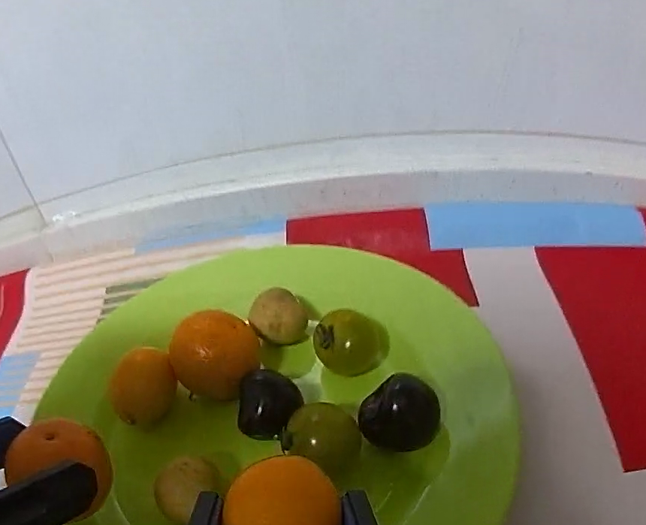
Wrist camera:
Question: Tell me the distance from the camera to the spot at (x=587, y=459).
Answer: 6.1 inches

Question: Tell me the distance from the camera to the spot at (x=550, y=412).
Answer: 7.0 inches

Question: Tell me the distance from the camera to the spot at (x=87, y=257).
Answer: 12.2 inches

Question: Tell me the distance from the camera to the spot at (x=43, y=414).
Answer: 7.3 inches

